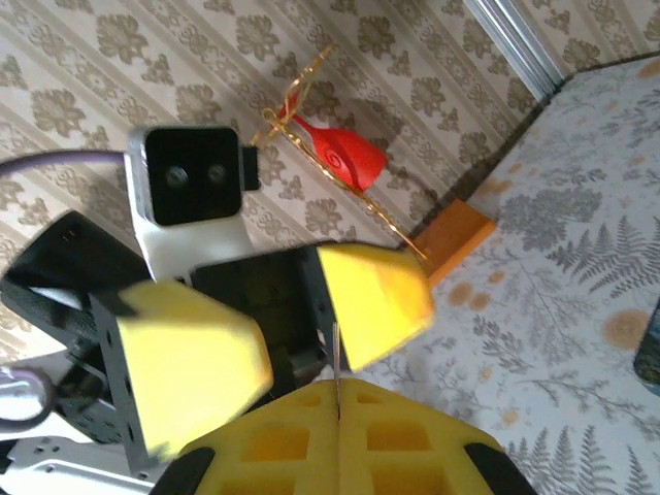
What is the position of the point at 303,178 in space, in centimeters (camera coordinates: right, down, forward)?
(-5.0, -11.7, 69.2)

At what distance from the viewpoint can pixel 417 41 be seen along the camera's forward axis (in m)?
0.691

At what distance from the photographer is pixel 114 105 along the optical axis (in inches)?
23.64

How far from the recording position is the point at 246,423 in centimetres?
7.1

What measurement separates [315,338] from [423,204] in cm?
59.7

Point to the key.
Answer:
(336, 356)

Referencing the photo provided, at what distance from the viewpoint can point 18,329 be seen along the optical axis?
63.2 centimetres

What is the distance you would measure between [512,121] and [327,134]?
39.6 cm

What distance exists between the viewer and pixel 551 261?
0.465 meters

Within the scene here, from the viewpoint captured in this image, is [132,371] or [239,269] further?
[239,269]

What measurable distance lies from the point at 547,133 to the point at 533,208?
171 mm

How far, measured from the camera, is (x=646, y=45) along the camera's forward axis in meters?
0.574

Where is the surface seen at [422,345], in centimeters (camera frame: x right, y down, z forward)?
(12.0, 13.2, 53.9)

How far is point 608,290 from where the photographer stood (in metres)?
0.386

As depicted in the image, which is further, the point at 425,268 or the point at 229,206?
the point at 425,268

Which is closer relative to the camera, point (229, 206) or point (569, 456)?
point (229, 206)

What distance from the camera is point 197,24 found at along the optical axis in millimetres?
604

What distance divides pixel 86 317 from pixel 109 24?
55.1 cm
